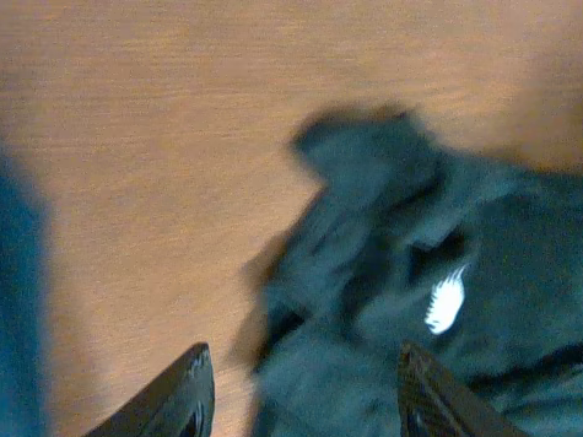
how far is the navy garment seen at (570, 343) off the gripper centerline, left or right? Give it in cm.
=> 20.5 cm right
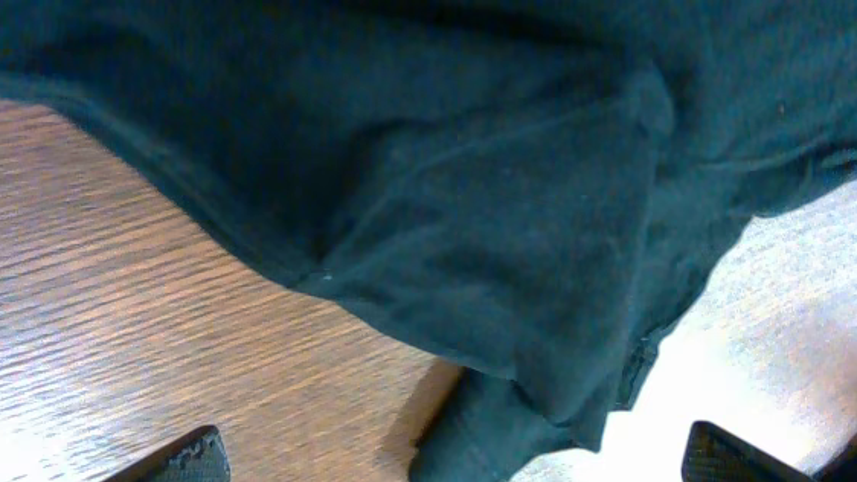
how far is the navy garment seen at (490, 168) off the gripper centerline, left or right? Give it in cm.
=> 0.9 cm right
